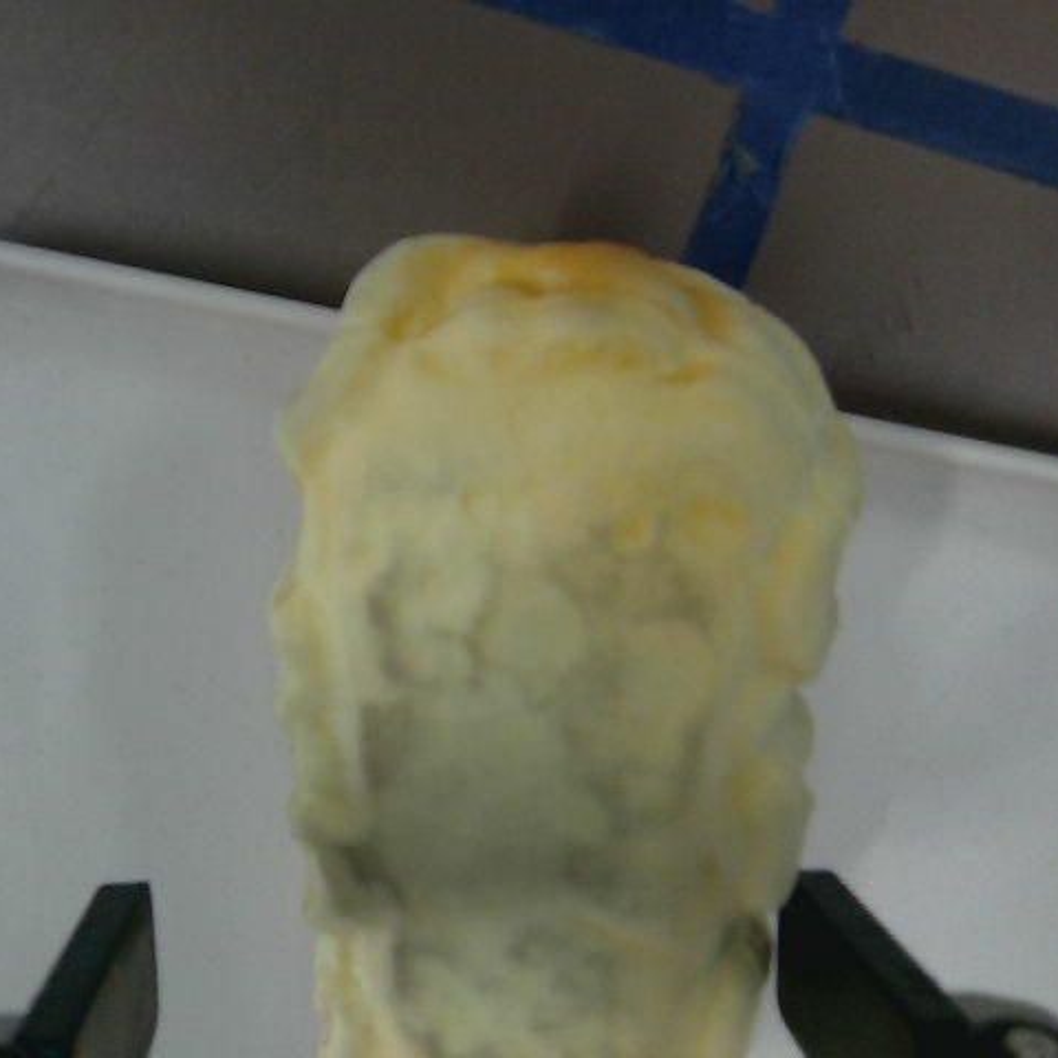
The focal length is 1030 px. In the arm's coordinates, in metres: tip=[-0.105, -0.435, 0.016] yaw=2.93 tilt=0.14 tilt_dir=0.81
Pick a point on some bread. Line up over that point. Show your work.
Bread: at (578, 472)
Spot straight below the gripper: (459, 898)
Offset right in the picture ≈ 0.013 m
Offset up in the picture ≈ 0.073 m
Picture right, in the arm's axes = (cos(yaw), sin(yaw)) = (cos(2.93), sin(2.93)) = (-0.978, 0.210)
Picture up, in the arm's axes = (-sin(yaw), cos(yaw)) = (-0.210, -0.978)
Move = offset right × picture right + offset up × picture up = 0.013 × (-0.978, 0.210) + 0.073 × (-0.210, -0.978) = (-0.028, -0.069) m
Target = tip + move = (-0.105, -0.435) + (-0.028, -0.069) = (-0.133, -0.504) m
Length of the move = √((-0.028)² + (-0.069)²) = 0.074 m
Lined up to begin with (within 0.02 m)? 0.074 ≥ 0.02, so no
